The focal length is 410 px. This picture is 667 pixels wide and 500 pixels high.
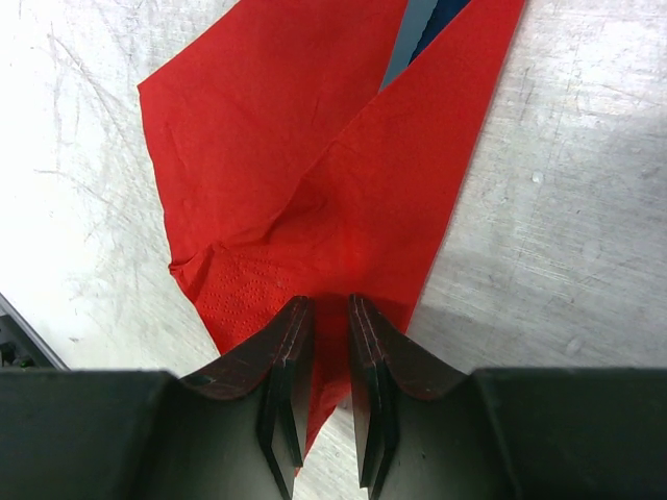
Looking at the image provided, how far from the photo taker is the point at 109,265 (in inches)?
11.10

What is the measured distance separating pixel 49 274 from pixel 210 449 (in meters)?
0.386

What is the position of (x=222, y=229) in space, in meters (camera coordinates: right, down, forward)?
(-0.053, -0.009, 0.198)

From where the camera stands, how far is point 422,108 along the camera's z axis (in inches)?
4.96

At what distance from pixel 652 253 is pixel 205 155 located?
177 mm

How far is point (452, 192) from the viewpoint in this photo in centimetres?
13.0

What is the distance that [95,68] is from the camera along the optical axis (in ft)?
0.818

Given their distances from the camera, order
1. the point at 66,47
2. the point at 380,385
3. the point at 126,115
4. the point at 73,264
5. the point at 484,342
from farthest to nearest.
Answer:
the point at 73,264 > the point at 66,47 > the point at 126,115 > the point at 484,342 > the point at 380,385

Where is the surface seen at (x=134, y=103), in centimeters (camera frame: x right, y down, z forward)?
(-11.1, -8.2, 23.1)

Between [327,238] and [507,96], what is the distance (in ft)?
0.244

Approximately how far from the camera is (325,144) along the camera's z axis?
0.154m

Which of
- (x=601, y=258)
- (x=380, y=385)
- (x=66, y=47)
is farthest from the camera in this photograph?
(x=66, y=47)

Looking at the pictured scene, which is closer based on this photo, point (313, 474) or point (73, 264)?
point (313, 474)

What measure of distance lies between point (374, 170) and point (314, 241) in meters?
0.037

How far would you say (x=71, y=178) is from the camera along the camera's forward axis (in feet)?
0.964

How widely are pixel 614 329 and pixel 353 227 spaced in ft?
0.273

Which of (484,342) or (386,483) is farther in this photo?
(484,342)

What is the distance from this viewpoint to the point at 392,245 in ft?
0.465

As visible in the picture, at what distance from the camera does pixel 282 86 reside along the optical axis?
6.37 inches

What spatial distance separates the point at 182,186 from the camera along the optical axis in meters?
0.213

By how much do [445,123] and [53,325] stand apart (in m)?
0.390

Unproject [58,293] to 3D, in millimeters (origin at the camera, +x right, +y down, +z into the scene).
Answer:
(-233, 38, 347)

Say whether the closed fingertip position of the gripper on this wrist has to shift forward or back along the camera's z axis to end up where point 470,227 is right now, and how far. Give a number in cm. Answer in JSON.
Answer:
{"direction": "back", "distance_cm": 1.8}

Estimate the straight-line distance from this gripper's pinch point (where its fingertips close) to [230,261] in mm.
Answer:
52

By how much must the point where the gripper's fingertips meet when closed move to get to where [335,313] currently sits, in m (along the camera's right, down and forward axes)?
(0.004, 0.006, 0.009)

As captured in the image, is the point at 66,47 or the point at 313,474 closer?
the point at 313,474

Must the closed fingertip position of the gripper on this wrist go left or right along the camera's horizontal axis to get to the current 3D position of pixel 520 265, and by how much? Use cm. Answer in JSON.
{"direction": "right", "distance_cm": 6.0}
